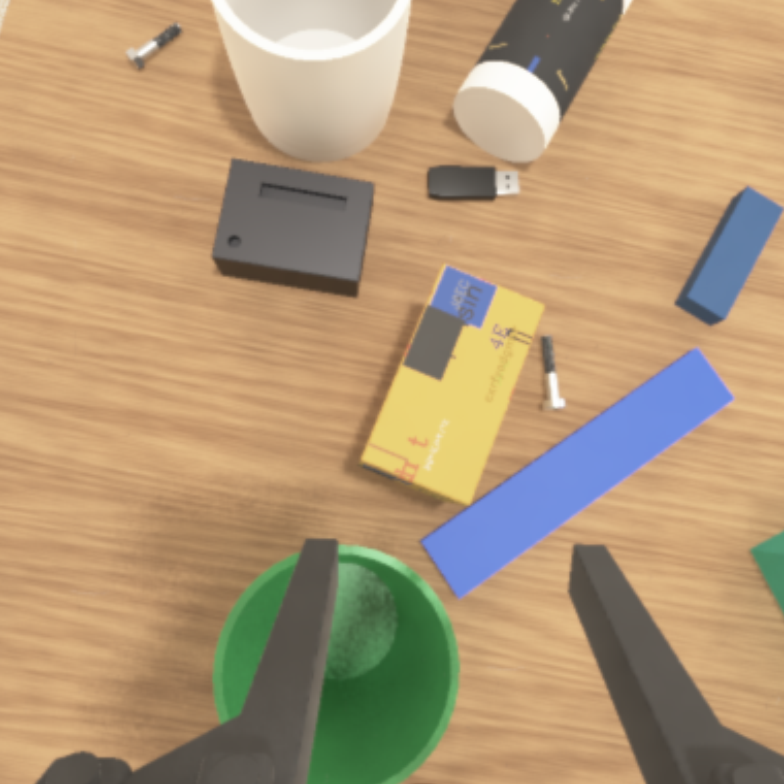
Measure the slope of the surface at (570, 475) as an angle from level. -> about 0°
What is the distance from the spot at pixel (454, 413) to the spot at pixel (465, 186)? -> about 13.7 cm
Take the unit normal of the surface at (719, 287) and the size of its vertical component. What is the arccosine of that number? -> about 0°
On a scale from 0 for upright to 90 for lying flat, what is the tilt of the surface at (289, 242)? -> about 90°
